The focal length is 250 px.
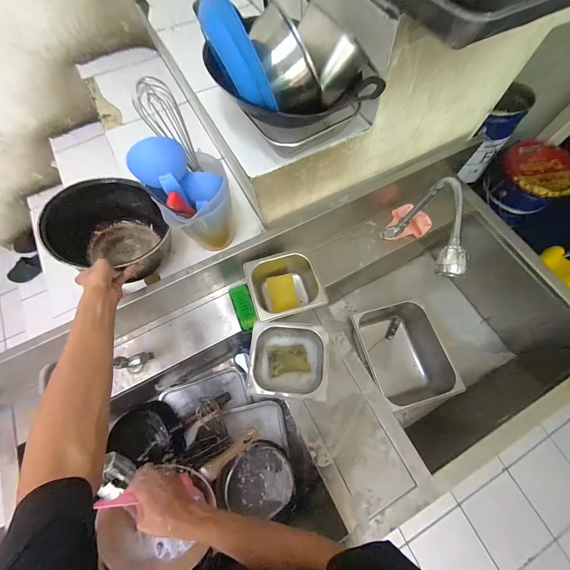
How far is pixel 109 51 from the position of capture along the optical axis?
1034 millimetres

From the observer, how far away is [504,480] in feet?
4.155

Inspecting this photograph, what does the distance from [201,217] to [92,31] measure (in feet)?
3.555

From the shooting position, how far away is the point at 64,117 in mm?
1118

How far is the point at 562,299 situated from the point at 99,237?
1.312 meters

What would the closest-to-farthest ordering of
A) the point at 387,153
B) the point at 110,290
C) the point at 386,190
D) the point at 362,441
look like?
the point at 110,290 → the point at 362,441 → the point at 387,153 → the point at 386,190

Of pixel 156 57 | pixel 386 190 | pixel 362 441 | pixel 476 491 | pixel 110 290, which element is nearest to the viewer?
pixel 110 290

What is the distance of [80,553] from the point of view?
0.764 feet

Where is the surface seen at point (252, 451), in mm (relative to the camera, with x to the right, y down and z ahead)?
(-101, 522, 786)

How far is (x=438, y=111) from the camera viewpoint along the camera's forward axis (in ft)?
2.053

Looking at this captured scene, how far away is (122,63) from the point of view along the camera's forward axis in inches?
40.34

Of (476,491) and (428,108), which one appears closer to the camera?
(428,108)

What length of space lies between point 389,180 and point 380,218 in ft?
0.591

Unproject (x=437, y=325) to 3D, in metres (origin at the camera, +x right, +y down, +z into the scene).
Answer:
(0.749, 0.199, 1.234)

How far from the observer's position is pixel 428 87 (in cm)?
54.9

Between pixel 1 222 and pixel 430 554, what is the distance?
8.686 feet

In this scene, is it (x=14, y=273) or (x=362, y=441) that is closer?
(x=362, y=441)

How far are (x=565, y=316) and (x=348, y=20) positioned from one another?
0.997 metres

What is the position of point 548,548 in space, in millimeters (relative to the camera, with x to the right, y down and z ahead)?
(1249, 1249, 1187)

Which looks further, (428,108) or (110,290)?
(428,108)

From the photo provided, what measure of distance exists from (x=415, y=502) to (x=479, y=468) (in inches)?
46.58

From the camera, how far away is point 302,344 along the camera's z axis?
2.098 ft

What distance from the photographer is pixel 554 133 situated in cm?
137.3
